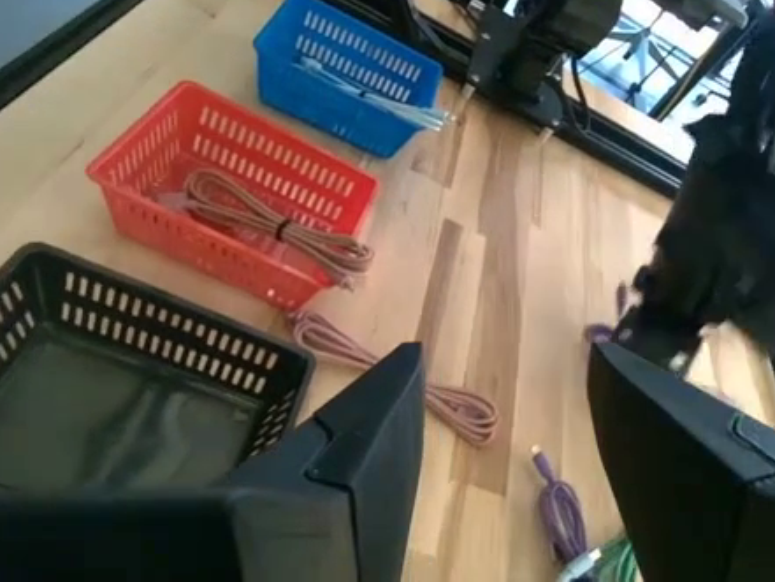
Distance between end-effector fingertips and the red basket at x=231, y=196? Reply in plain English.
It measures 13.4in.
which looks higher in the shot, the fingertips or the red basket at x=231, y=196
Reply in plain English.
The red basket at x=231, y=196 is higher in the shot.
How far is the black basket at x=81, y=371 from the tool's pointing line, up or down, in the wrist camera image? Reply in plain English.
4.1in down in the tool frame.
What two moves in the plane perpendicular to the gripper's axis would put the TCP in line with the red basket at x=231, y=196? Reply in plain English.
Shift 6.7in to the left and 1.5in down.
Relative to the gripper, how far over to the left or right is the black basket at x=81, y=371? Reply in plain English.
Best guess: 8.5in to the left.
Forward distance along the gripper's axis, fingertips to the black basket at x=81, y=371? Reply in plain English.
6.7in from the fingertips.
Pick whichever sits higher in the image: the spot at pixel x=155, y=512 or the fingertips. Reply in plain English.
In the image, the fingertips appear higher than the spot at pixel x=155, y=512.
